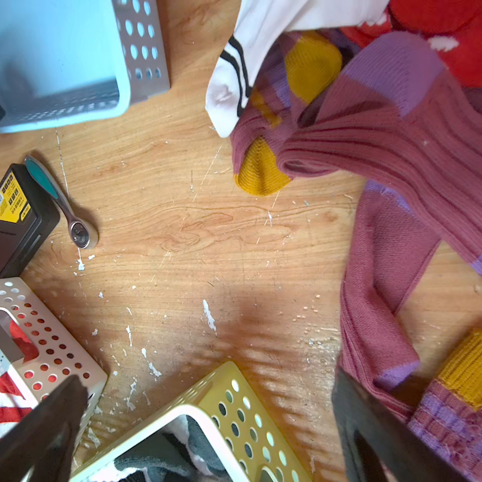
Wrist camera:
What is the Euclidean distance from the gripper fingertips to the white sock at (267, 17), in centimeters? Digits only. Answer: 18.3
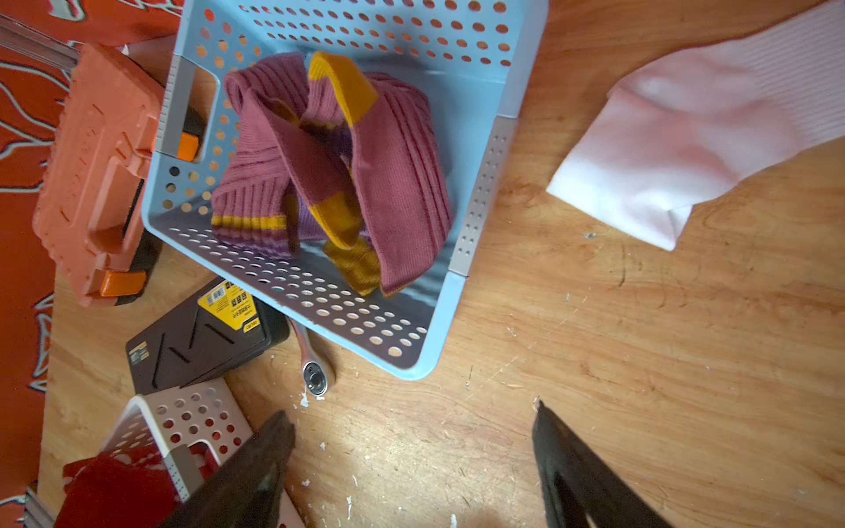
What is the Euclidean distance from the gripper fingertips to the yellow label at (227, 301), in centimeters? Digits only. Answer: 29.3
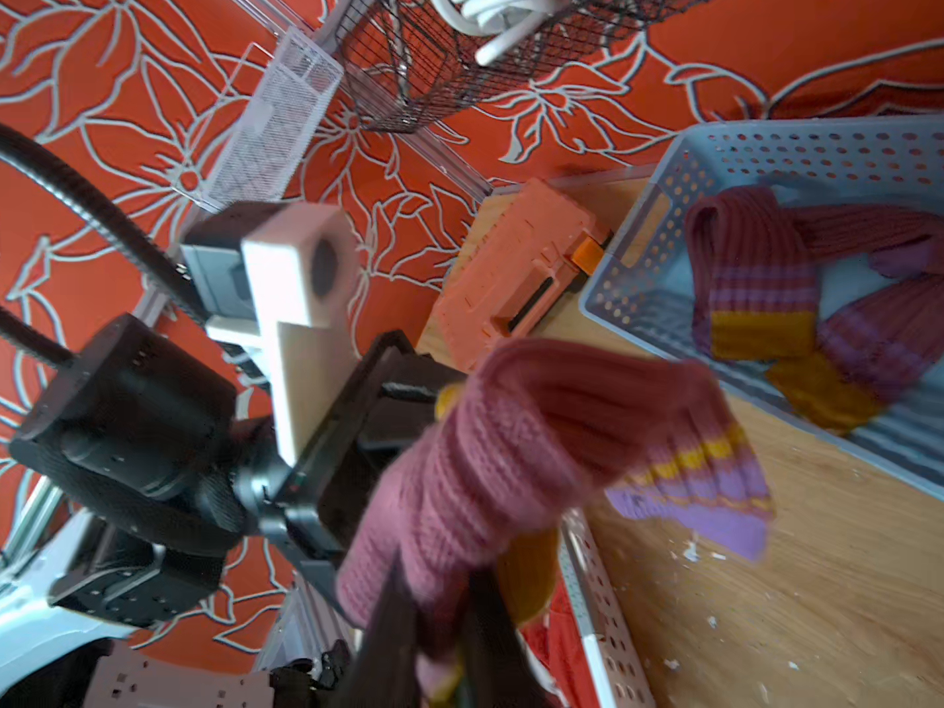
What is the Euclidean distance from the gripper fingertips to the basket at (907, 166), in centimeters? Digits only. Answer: 44.0
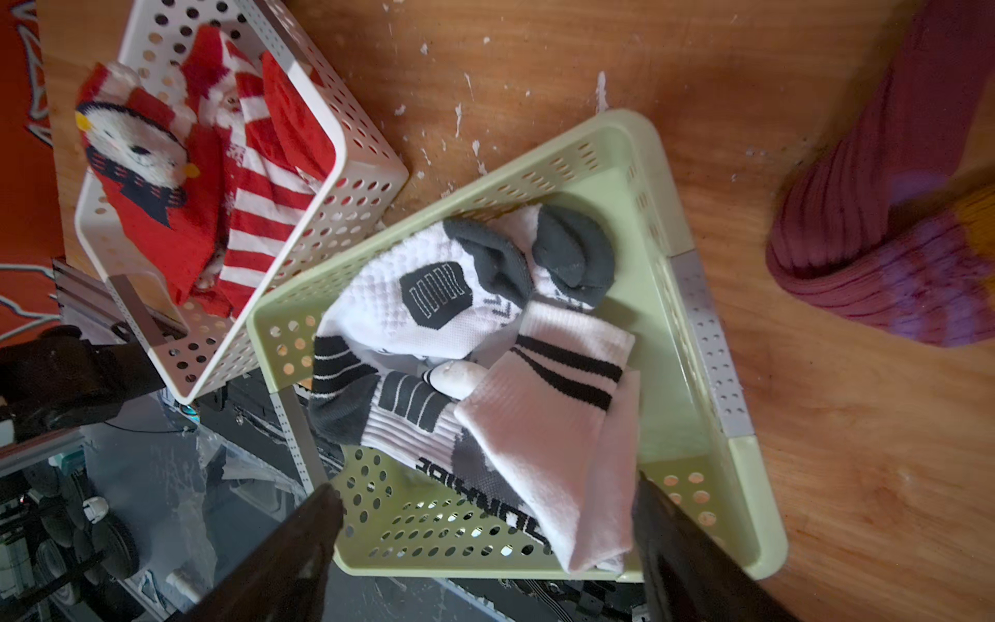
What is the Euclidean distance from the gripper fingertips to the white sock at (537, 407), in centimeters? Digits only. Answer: 10.2
